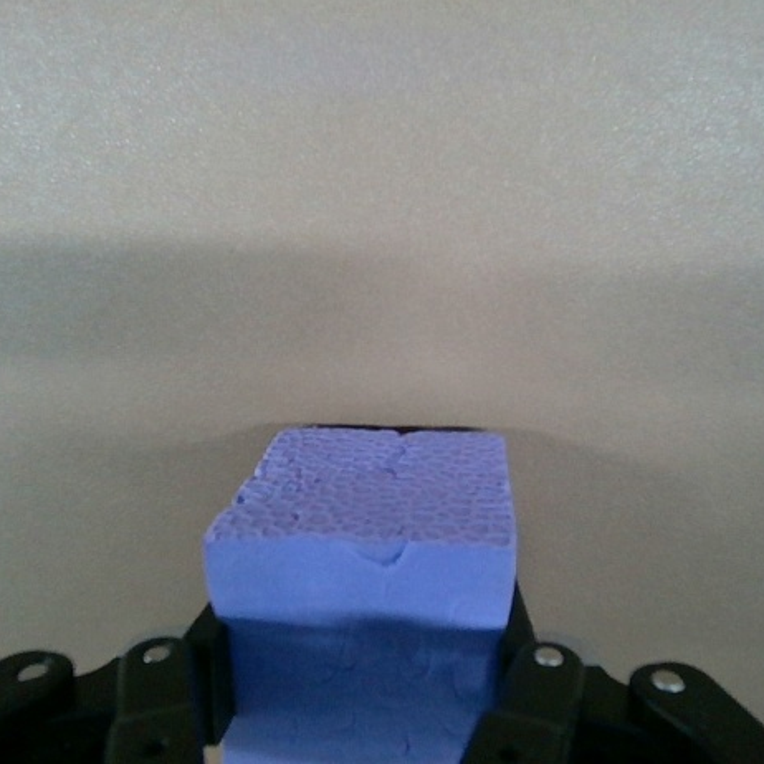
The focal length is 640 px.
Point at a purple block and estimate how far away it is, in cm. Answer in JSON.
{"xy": [362, 553], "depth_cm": 11.8}
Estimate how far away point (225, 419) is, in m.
0.180
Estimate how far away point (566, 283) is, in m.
0.166
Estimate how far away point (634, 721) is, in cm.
10.4
